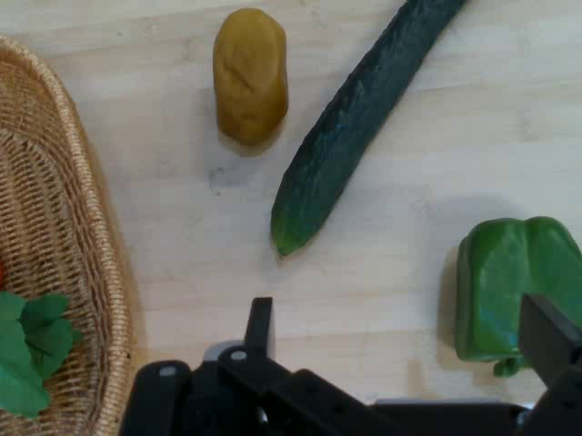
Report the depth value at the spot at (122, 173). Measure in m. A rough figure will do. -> 0.41
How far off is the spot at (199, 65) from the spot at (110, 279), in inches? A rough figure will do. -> 8
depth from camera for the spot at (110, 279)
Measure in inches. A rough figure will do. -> 13
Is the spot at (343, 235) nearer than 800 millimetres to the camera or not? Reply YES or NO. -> YES
